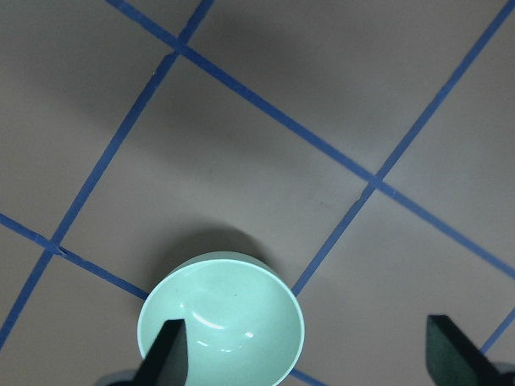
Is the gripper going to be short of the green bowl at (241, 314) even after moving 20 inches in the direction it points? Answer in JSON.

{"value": false}

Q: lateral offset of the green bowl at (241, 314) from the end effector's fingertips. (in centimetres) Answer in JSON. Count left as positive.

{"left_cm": 4.7}

